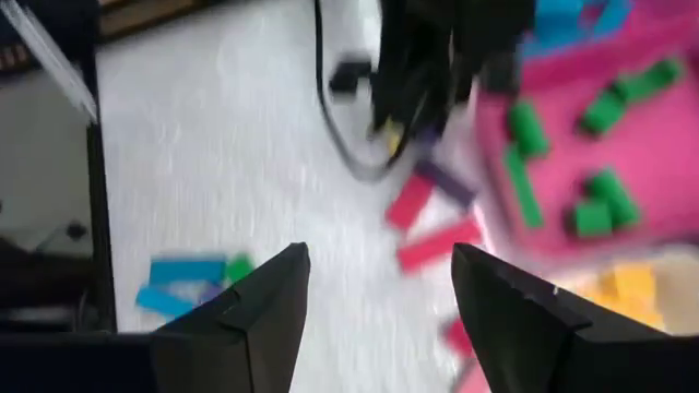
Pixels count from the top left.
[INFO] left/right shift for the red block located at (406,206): Right 2 inches.
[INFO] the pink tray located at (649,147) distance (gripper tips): 16 inches.
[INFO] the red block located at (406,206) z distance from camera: 15 inches.
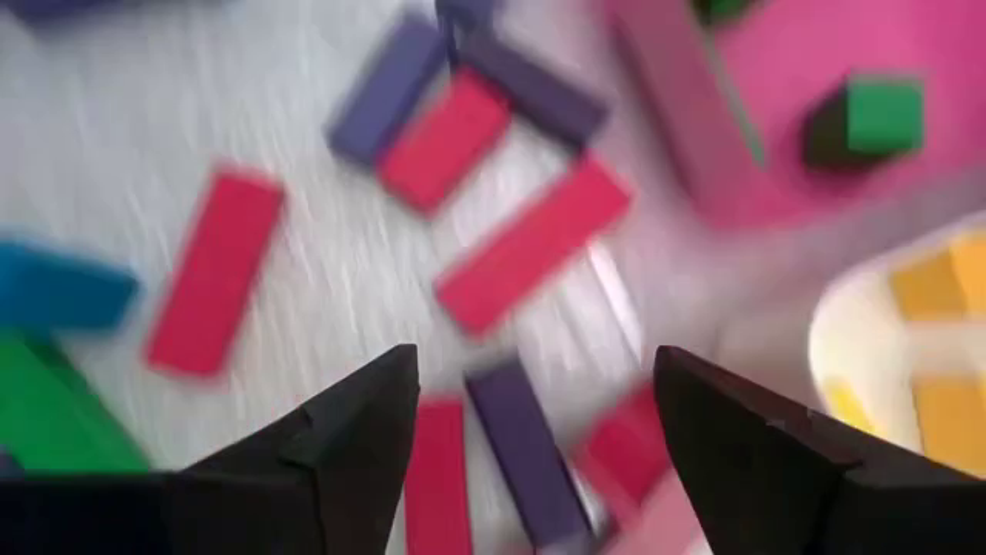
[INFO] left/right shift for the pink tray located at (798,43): Right 5 inches.
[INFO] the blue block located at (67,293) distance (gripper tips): 7 inches.
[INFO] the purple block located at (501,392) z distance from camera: 8 inches.
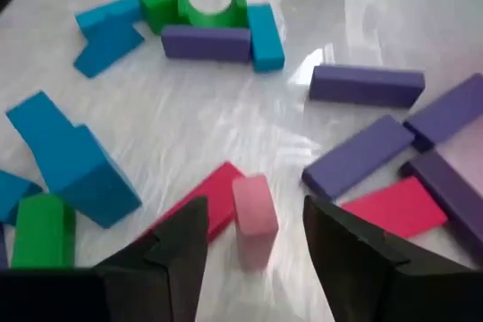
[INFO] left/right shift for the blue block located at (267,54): Right 1 inch.
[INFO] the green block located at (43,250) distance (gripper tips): 5 inches.
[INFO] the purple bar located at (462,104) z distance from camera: 8 inches.
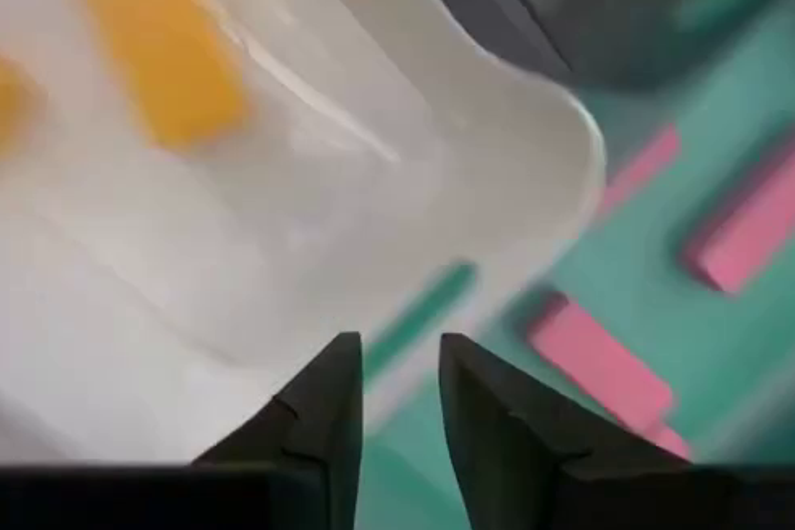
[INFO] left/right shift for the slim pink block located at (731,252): Right 6 inches.
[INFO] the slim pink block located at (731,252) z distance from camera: 8 inches.
